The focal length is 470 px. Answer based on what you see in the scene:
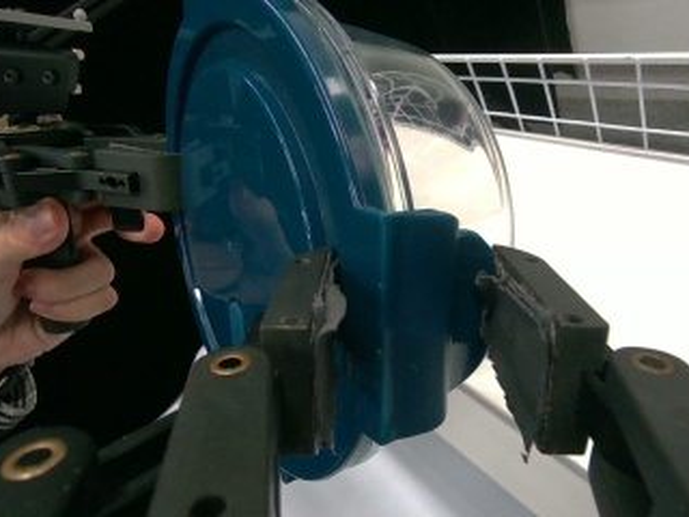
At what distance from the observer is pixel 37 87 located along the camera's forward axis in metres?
0.241

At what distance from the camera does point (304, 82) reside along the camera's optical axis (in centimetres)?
9.9

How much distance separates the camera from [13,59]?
0.747 feet

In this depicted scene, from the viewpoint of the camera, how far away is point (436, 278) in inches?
3.55

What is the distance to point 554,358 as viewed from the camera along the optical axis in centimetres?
6.8

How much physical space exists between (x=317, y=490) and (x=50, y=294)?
0.286m

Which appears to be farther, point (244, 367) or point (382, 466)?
point (382, 466)

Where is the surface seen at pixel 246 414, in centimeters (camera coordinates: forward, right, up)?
(5.7, -1.2, -1.9)

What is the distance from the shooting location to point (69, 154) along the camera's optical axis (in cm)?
20.2

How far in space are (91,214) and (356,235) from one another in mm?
221

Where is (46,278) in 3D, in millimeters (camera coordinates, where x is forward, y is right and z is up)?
(245, -151, -10)

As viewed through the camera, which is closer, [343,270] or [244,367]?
[244,367]

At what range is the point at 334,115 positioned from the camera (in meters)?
0.094

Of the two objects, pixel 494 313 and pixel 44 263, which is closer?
pixel 494 313

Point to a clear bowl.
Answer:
(444, 138)

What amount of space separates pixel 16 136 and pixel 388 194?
209 millimetres

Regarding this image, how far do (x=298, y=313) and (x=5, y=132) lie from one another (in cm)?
22.5

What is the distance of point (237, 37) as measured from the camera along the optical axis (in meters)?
0.139
